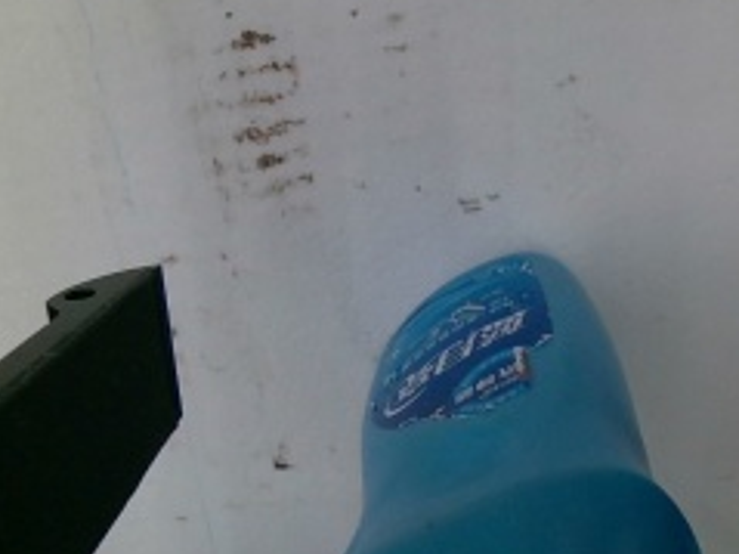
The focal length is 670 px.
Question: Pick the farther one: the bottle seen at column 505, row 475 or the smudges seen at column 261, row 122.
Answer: smudges

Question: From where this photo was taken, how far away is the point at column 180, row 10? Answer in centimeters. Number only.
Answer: 26.3

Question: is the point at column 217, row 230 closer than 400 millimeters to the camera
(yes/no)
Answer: yes

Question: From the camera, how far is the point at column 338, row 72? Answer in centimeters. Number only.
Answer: 26.0

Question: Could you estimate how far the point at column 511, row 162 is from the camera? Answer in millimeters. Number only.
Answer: 260

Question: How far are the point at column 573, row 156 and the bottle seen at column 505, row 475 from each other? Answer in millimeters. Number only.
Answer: 165

